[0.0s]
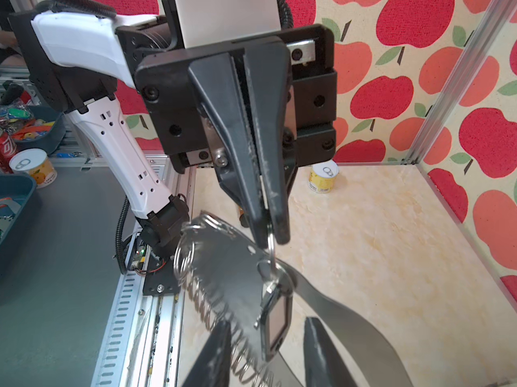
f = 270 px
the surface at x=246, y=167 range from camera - 92 millimeters
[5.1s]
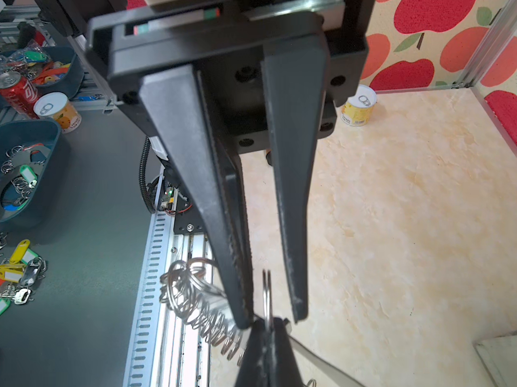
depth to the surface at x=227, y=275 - 85 millimeters
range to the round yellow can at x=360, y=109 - 634 millimeters
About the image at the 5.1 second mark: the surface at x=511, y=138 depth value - 654 millimeters
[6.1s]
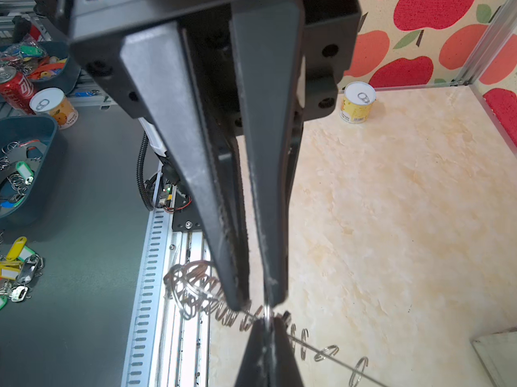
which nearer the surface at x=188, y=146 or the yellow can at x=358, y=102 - the surface at x=188, y=146
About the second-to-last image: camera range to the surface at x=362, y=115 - 646 millimeters
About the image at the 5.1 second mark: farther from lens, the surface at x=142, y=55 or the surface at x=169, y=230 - the surface at x=169, y=230
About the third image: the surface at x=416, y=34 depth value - 663 millimeters
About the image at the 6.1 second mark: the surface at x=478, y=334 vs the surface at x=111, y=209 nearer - the surface at x=478, y=334
